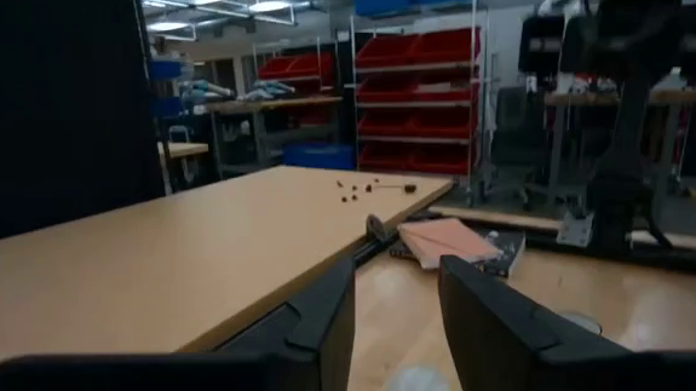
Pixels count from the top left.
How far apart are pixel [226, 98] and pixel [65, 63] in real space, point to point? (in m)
2.54
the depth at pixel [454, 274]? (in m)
0.10
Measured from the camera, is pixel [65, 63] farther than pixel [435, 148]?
No.
